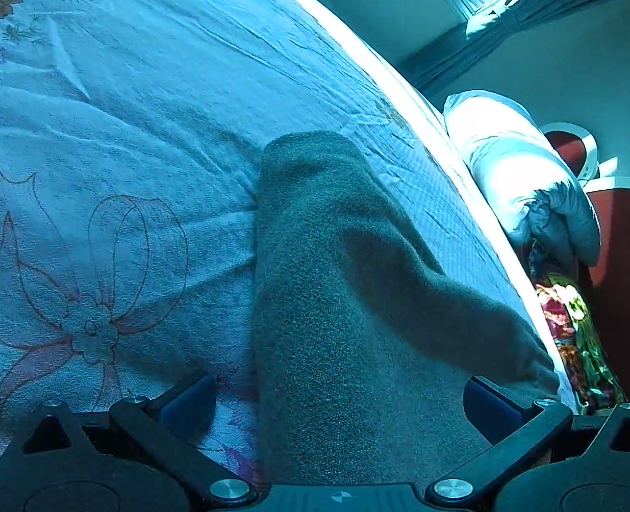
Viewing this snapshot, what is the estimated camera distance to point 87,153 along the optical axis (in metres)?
0.141

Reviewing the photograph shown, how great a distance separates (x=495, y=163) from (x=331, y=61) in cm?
59.8

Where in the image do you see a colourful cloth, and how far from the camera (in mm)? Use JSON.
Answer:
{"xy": [577, 338], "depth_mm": 751}

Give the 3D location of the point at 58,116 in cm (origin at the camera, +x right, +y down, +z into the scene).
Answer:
(-11.8, -6.7, 13.9)

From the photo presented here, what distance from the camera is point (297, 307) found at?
14.0 centimetres

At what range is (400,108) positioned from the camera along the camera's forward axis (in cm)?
72.6

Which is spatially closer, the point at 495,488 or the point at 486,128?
the point at 495,488

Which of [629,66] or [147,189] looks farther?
[629,66]

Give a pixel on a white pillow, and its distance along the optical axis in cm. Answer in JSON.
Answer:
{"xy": [521, 185], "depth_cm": 82.9}

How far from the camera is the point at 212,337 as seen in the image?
139mm

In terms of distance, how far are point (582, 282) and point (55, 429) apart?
145.3cm

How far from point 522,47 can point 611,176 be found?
0.780 metres

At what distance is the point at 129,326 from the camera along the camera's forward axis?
0.116m

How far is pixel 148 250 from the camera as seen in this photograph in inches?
5.50

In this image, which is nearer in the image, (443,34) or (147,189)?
(147,189)

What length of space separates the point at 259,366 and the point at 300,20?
623mm

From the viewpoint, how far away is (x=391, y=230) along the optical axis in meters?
0.181

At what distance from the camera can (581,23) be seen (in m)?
1.327

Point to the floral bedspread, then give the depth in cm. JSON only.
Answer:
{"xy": [87, 164], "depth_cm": 13.8}

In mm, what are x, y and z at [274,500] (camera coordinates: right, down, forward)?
(-8, 42, 57)

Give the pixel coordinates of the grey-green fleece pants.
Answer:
(342, 292)
